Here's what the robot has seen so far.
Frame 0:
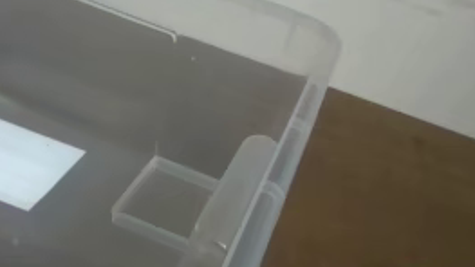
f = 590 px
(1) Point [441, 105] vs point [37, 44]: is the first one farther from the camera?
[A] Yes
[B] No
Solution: A
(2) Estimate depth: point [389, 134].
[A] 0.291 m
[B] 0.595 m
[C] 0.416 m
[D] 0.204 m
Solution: B
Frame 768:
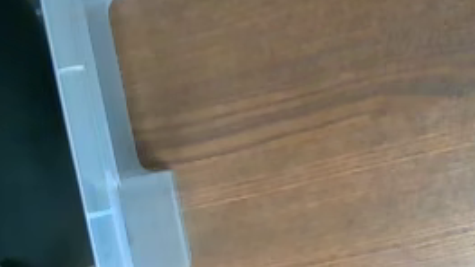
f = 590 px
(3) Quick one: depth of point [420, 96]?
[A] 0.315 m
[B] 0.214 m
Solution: A
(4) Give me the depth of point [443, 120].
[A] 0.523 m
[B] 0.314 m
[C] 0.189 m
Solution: B
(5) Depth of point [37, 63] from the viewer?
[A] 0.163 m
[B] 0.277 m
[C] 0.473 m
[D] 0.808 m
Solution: B
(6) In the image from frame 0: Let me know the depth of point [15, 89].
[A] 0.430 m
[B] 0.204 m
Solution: A
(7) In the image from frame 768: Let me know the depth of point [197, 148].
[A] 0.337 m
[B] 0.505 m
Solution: A
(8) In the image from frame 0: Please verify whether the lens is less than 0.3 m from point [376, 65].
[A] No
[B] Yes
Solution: A
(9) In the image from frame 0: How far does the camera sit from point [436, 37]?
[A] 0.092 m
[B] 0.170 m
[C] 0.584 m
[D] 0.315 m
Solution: C
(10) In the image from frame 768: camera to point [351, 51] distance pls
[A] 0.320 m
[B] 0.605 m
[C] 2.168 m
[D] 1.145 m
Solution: A
